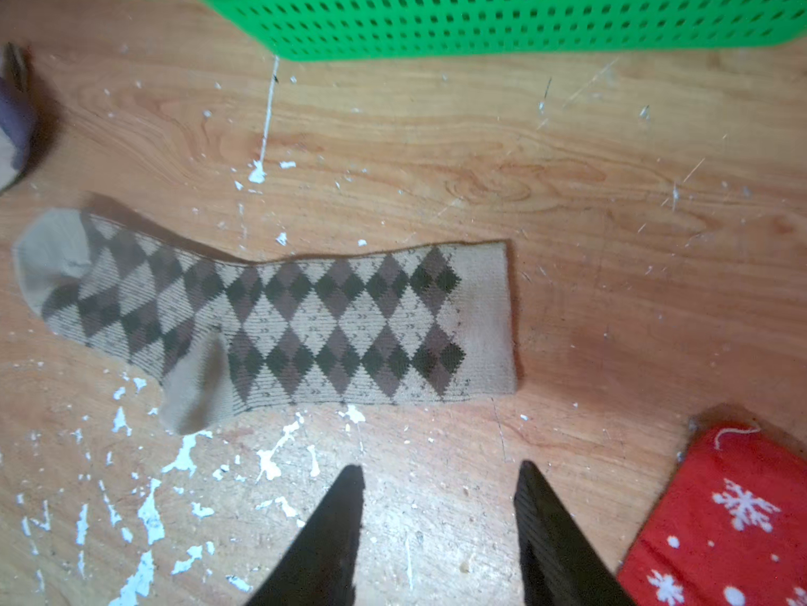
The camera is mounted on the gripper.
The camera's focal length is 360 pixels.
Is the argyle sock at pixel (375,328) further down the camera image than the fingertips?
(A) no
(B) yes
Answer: A
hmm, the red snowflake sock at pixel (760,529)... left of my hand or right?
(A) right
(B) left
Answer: A
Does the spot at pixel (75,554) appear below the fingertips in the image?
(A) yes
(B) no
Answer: A
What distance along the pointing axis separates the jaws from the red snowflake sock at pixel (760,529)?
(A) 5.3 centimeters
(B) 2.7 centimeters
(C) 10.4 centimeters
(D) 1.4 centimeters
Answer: B
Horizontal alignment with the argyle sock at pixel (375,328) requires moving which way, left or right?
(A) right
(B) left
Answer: B
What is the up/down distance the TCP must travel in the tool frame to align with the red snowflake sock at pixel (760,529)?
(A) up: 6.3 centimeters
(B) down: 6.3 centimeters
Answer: B
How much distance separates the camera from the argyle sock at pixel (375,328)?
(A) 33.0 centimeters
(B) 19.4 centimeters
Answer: B
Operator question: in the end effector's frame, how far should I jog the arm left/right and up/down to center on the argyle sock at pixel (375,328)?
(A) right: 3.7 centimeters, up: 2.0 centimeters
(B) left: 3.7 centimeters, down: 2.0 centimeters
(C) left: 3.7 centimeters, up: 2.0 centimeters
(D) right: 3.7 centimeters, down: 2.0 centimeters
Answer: B
